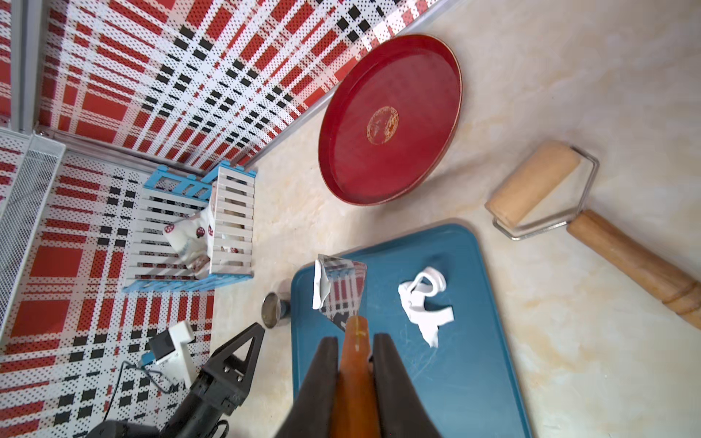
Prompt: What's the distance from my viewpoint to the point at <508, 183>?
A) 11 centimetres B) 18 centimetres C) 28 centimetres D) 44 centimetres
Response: C)

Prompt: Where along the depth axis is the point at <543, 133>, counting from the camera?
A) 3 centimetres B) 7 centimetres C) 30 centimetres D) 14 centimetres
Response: C)

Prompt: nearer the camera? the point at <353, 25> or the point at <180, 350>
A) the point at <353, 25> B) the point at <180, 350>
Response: B)

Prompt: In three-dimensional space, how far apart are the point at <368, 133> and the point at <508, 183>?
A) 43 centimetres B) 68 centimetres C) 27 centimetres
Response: C)

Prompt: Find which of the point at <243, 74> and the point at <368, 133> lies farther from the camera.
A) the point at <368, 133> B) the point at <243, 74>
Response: B)

